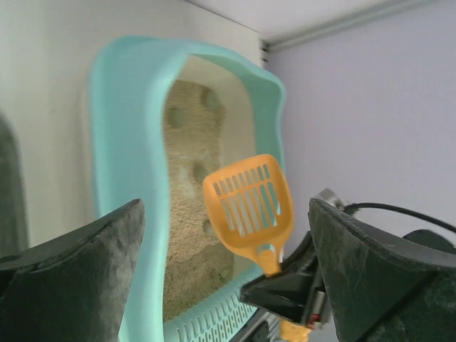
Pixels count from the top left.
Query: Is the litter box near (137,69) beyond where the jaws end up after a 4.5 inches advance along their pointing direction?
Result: Yes
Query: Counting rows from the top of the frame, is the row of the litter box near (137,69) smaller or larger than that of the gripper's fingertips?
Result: Smaller
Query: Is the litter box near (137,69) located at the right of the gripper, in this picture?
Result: No
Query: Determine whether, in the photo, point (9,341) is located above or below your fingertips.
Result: Below
